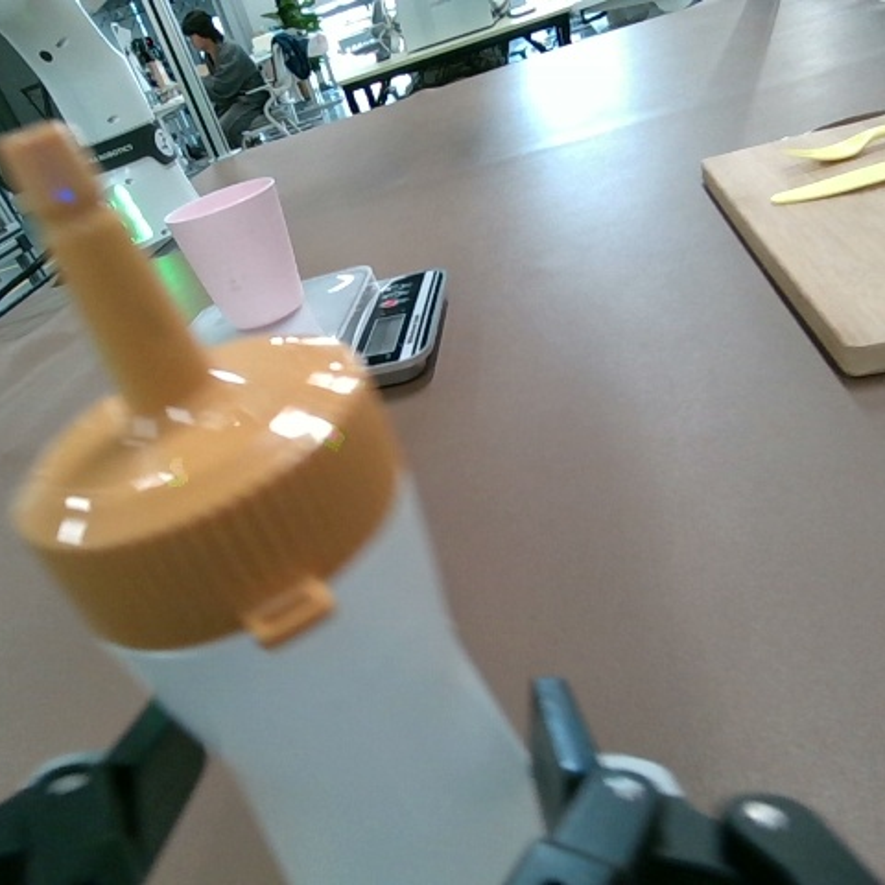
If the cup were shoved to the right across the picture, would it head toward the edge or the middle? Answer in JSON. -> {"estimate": "the middle"}
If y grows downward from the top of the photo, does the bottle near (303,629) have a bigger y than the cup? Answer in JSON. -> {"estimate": "yes"}
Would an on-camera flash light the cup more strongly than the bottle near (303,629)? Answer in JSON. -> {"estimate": "no"}
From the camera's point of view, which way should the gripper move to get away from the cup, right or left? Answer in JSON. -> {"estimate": "right"}
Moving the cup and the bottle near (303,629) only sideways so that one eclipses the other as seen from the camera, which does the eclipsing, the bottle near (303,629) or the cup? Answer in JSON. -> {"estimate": "the bottle"}
